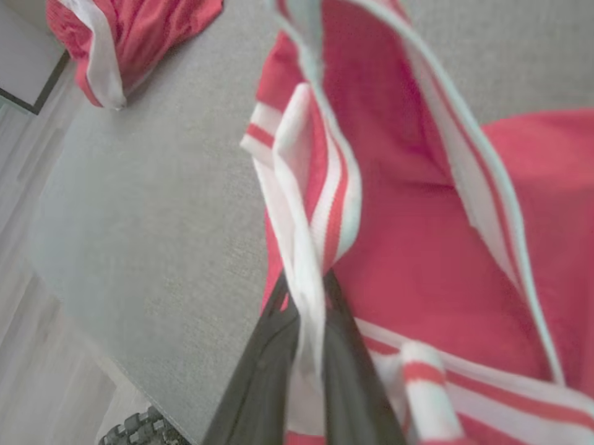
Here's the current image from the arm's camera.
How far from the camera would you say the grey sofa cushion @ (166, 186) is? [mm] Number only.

232

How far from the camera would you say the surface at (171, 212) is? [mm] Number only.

221

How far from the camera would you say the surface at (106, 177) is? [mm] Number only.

292

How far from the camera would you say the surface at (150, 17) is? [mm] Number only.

264

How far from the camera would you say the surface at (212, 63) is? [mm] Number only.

251

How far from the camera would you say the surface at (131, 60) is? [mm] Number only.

279

